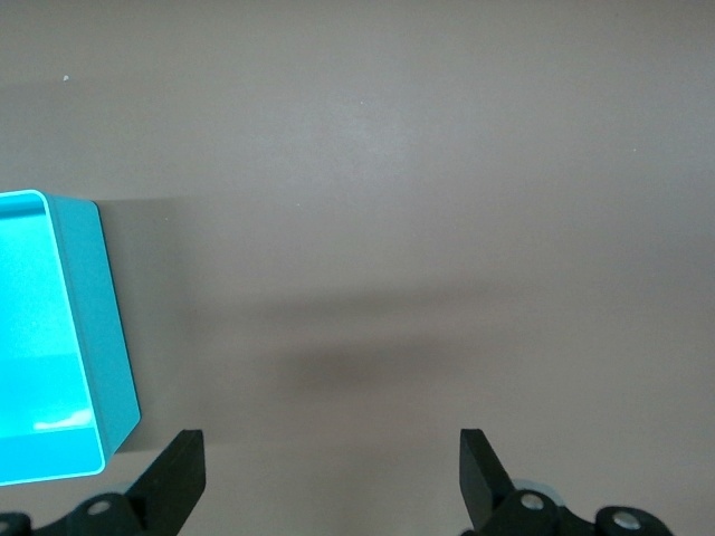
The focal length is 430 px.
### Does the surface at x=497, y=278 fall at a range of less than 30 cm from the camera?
no

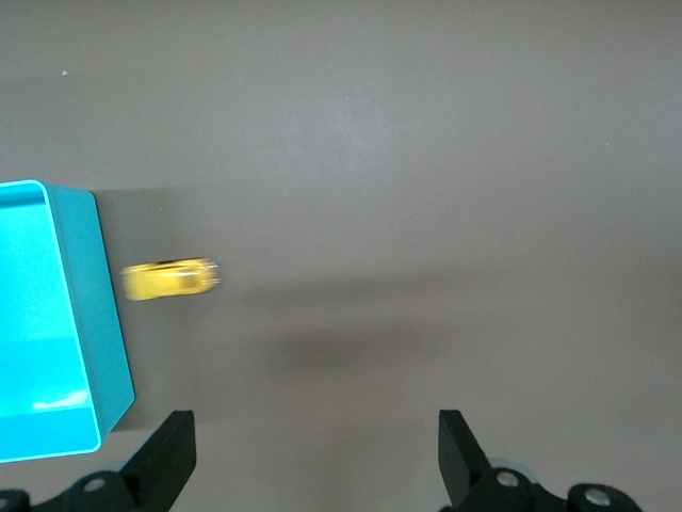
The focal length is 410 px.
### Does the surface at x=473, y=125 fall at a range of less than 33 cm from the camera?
no

